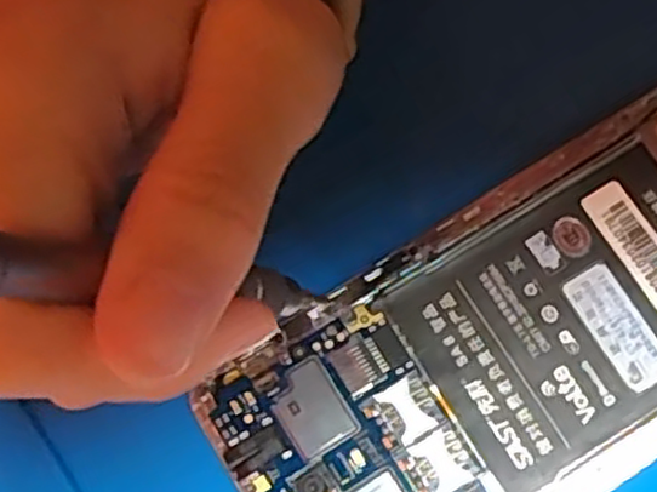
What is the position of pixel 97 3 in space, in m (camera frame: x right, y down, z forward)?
(-0.033, -0.034, 0.128)

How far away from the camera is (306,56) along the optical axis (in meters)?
0.136

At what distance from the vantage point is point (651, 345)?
0.622ft

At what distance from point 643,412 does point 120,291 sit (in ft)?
0.411

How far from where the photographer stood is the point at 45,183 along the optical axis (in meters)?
0.115

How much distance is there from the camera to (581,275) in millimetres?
195

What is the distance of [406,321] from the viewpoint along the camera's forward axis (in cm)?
19.5

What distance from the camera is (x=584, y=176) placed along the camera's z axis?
0.201 metres

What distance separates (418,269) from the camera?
7.78 inches

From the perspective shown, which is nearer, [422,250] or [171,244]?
[171,244]

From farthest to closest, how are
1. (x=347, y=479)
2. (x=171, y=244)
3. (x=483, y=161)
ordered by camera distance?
(x=483, y=161)
(x=347, y=479)
(x=171, y=244)

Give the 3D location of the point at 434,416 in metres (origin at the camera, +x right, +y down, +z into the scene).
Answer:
(0.023, 0.037, 0.185)

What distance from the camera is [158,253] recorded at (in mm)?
114

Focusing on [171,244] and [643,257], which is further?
[643,257]

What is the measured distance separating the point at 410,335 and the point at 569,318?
37 mm

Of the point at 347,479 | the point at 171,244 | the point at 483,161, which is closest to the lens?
the point at 171,244

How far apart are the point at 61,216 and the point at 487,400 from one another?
10.9cm

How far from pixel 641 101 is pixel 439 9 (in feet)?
0.192

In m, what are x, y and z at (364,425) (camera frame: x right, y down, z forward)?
(0.008, 0.039, 0.186)

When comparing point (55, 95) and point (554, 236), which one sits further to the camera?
point (554, 236)

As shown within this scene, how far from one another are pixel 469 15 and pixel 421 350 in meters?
0.093

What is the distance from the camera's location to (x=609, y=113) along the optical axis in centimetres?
20.9
